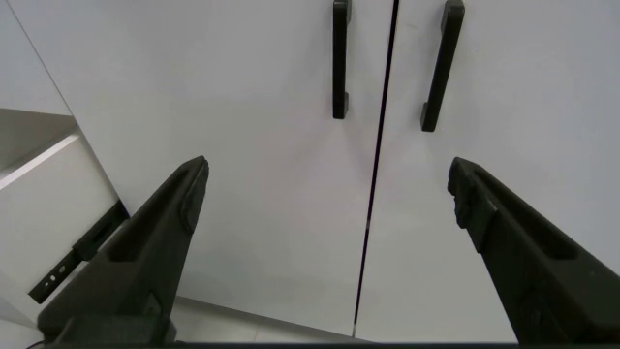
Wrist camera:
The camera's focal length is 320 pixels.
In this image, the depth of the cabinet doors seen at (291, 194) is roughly three hundred eighty-eight millimetres.
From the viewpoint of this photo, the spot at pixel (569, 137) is two hundred sixty-seven millimetres away.
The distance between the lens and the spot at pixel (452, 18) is two hundred fourteen millimetres.
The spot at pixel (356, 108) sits two hundred ninety-six millimetres from the camera.
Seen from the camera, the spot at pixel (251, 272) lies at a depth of five hundred twenty-eight millimetres.
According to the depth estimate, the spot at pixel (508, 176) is three hundred four millimetres from the camera.
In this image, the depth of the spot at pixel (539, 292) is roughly seventy-five millimetres.
